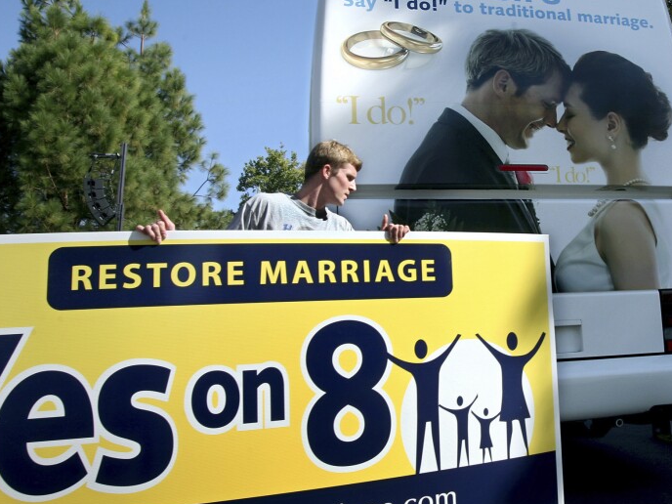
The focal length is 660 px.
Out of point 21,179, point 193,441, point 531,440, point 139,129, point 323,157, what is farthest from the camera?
point 139,129

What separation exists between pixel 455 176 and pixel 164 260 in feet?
7.15

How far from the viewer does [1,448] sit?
5.47 feet

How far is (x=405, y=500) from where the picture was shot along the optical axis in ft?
6.50

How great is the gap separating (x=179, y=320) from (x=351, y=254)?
21.6 inches

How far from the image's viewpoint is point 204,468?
1.80 metres

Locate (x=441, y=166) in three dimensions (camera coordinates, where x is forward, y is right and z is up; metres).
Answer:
(3.65, 0.58, 0.47)

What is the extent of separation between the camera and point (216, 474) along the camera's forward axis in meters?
1.81

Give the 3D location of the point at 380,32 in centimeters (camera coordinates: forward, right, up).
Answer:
(379, 26, 126)

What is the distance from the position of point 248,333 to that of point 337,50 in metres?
2.29

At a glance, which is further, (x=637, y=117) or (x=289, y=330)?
(x=637, y=117)

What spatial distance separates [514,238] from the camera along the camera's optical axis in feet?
7.29

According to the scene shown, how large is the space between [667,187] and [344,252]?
2747 millimetres

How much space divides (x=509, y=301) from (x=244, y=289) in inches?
34.4

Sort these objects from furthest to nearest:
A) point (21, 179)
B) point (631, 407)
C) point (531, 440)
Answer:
point (21, 179)
point (631, 407)
point (531, 440)

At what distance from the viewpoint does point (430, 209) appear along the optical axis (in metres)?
3.63

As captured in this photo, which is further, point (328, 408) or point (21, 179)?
point (21, 179)

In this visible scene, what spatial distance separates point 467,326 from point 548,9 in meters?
2.73

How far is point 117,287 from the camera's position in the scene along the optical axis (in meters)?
1.80

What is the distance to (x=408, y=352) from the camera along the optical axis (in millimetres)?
2016

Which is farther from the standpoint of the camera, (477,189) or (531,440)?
(477,189)

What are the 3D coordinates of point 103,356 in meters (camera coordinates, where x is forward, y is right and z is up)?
(1.75, -0.62, -0.28)

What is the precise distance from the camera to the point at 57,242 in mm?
1776
